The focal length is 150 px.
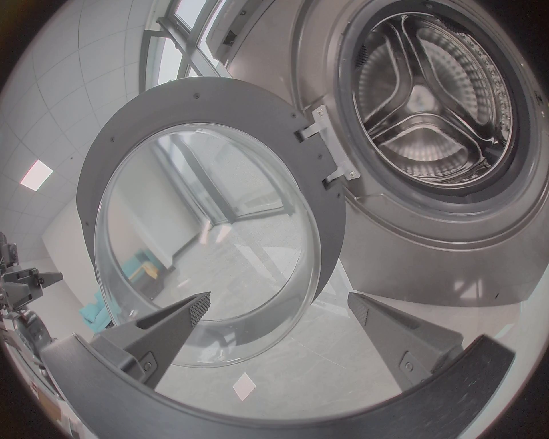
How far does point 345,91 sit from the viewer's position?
15.1 centimetres

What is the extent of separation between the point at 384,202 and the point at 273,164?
0.633ft

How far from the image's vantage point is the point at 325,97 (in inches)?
6.93

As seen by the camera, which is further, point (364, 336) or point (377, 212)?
point (364, 336)

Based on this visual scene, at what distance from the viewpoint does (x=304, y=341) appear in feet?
1.316

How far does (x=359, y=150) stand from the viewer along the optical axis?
0.193 m

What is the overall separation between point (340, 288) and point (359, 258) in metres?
0.236

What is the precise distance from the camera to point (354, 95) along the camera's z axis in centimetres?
15.6

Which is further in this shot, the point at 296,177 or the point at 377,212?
the point at 377,212

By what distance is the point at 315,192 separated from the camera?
21.1 cm

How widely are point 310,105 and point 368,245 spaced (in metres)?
0.299

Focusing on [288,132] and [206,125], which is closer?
[206,125]

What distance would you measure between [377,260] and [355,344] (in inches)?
10.04

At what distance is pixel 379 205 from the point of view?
8.94 inches

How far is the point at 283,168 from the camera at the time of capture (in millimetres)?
190

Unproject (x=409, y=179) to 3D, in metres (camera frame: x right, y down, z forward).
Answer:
(0.244, -0.072, 0.209)

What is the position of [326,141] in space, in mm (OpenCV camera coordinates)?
(84, -128, 220)
